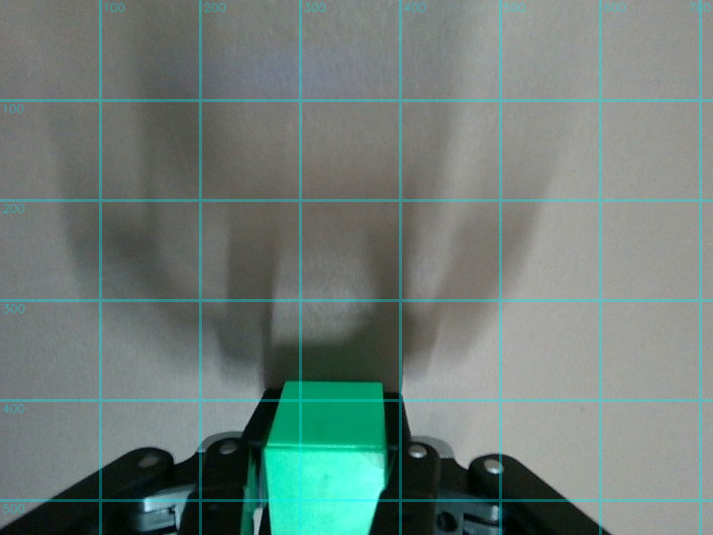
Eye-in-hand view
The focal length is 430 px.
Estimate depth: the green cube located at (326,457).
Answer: 11.2cm.
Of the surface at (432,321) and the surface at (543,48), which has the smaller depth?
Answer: The surface at (543,48).
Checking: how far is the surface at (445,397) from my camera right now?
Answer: 15.7cm.
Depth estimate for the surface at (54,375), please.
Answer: 14.8cm.
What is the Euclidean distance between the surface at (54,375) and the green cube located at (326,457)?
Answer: 10.4cm.
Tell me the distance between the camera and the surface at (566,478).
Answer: 17.4cm.
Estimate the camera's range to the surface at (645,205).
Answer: 13.0cm.
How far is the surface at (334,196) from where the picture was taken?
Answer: 12.6cm.
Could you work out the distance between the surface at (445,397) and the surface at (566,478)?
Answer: 6.8cm.
